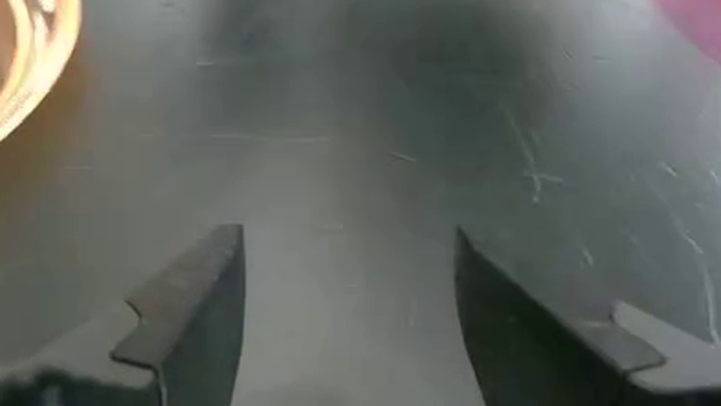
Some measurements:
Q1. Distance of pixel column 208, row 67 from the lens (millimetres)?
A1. Roughly 204 millimetres.

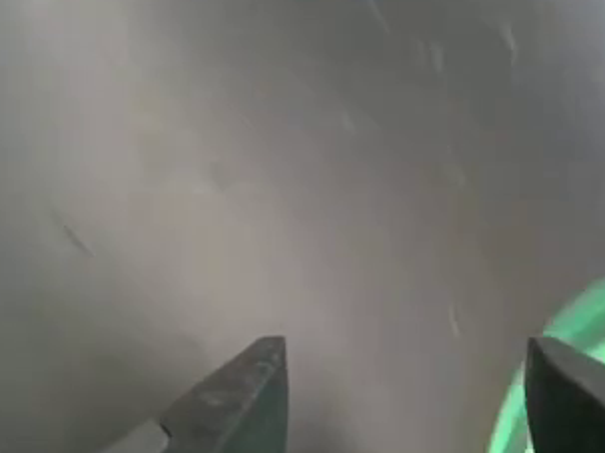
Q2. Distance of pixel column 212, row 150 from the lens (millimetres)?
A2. Roughly 180 millimetres.

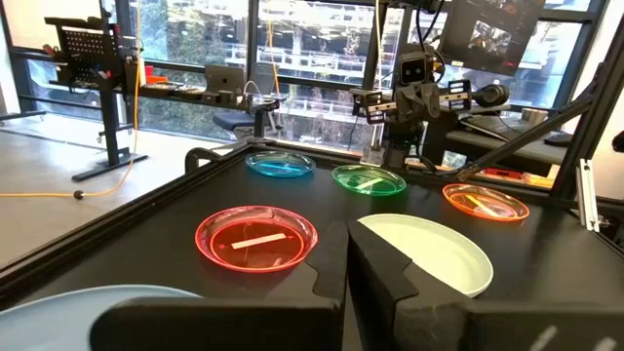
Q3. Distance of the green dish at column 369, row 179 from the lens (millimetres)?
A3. Roughly 660 millimetres.

